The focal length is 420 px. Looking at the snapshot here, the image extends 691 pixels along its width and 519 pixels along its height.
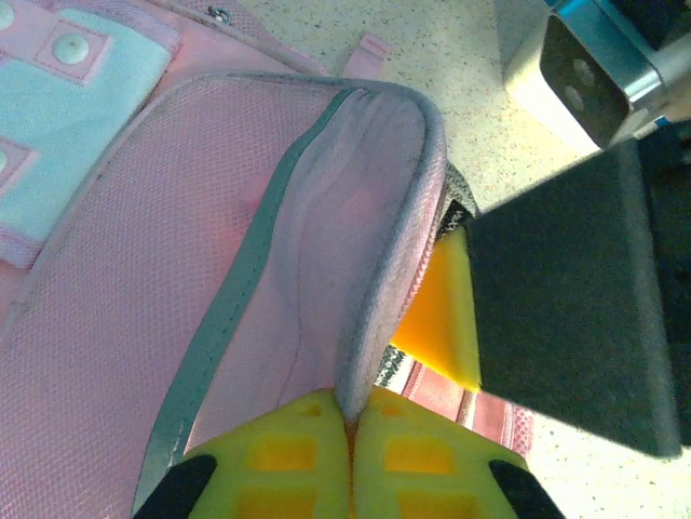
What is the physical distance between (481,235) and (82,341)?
134mm

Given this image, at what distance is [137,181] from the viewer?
0.516 ft

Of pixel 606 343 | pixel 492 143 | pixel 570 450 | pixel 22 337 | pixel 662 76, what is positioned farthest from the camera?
pixel 492 143

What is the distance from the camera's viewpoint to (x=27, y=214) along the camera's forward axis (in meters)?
0.15

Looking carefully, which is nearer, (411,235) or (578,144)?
(411,235)

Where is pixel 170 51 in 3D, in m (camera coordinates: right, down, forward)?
(-0.079, -0.093, 0.188)

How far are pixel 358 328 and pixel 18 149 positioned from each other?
0.519 feet

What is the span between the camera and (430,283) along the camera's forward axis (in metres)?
0.10

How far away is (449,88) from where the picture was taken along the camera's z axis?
374mm

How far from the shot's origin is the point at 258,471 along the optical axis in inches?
2.40

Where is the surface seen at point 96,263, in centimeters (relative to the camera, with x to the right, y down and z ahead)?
(-8.9, 0.2, 14.9)

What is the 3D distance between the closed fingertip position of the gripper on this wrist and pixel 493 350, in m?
0.03

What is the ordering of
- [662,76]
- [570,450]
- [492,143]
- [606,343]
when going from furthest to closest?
[492,143]
[570,450]
[662,76]
[606,343]

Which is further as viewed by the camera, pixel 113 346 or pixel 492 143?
pixel 492 143

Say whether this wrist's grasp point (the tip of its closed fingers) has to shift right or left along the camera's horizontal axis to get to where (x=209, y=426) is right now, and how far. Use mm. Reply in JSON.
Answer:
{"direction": "left", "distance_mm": 42}

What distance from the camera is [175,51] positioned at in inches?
7.49

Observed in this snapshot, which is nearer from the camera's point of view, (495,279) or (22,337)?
(495,279)

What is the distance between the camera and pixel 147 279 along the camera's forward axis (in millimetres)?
146

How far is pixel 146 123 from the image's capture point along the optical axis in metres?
0.17

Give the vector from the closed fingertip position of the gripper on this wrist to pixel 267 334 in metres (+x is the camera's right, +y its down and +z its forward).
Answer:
(-0.026, -0.011, 0.038)

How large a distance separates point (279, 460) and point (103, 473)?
9.9 cm

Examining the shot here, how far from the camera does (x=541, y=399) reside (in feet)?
0.26

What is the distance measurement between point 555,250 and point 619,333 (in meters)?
0.02

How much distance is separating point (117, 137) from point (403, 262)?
13.8cm

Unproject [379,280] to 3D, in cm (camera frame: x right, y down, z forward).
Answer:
(0.7, 0.4, 8.7)

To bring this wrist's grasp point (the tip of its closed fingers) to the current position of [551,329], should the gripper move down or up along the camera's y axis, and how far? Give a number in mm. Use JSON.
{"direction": "up", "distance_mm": 21}
